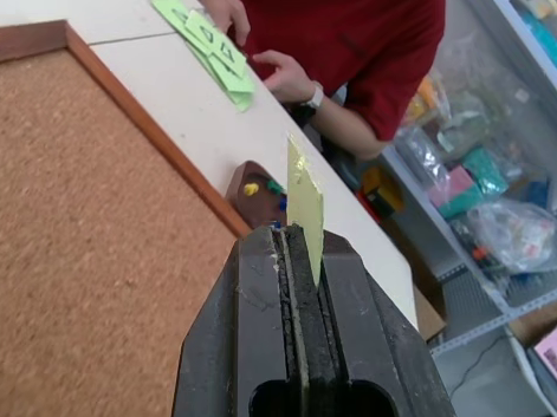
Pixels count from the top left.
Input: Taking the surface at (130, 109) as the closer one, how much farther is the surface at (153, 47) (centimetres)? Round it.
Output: 12 cm
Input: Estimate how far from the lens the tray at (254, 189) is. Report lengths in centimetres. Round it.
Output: 35 cm
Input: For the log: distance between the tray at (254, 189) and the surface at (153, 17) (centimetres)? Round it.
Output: 22 cm
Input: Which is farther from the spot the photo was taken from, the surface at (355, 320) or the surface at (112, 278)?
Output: the surface at (112, 278)
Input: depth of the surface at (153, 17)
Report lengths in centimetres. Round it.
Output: 44 cm
